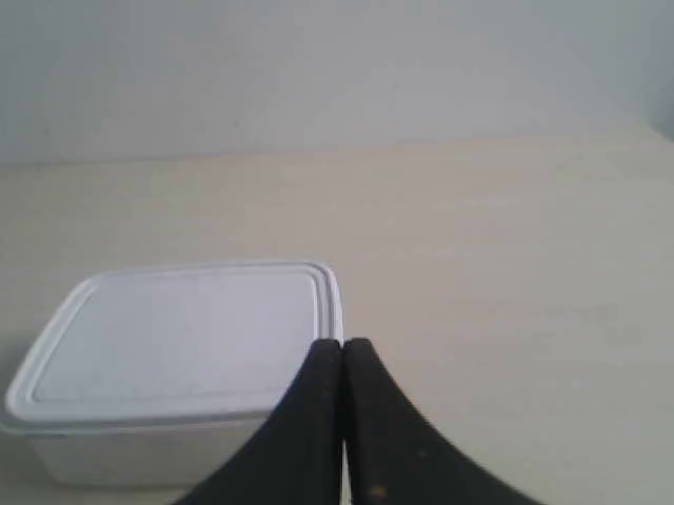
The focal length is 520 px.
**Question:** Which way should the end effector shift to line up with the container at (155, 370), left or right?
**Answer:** left

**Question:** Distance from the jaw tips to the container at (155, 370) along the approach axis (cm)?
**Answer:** 15.4

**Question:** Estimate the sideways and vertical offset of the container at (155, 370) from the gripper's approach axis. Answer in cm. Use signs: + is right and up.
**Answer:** -10.3, -10.6

